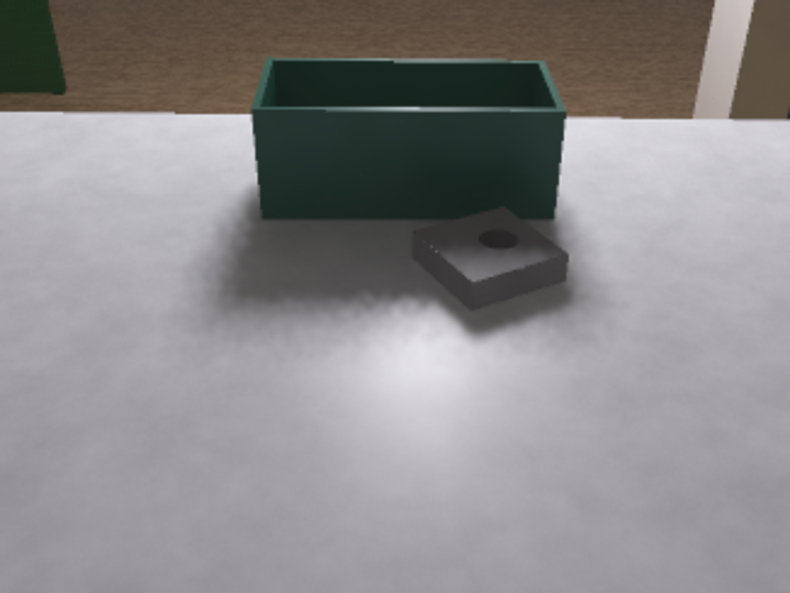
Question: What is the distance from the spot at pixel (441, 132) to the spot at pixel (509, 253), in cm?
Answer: 14.1

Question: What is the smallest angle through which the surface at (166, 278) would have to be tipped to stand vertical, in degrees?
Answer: 90

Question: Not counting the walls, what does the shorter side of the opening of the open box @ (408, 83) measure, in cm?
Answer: 12.5

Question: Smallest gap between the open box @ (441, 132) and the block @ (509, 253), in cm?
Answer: 2.6

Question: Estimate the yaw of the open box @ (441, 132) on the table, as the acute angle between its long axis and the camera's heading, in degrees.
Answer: 89

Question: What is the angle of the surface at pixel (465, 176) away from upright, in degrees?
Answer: 0

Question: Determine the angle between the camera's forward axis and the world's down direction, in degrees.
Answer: 57

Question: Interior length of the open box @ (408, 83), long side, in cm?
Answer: 27.0

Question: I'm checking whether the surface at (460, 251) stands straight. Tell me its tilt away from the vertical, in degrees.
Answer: 89

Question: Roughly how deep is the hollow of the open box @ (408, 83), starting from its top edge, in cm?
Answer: 10.3

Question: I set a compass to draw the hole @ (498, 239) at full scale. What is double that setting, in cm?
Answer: 3.6

